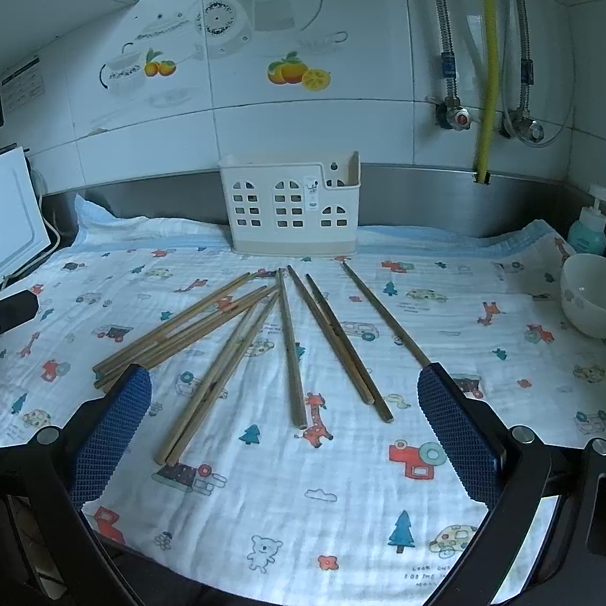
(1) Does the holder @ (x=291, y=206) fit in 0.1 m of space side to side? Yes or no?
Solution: No.
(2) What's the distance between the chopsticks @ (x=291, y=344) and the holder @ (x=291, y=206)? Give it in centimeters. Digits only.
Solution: 20.3
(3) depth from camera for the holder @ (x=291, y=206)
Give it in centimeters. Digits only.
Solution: 44.6
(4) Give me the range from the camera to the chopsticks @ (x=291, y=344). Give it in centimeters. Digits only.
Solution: 32.3
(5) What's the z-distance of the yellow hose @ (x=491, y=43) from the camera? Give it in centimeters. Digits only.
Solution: 32.2
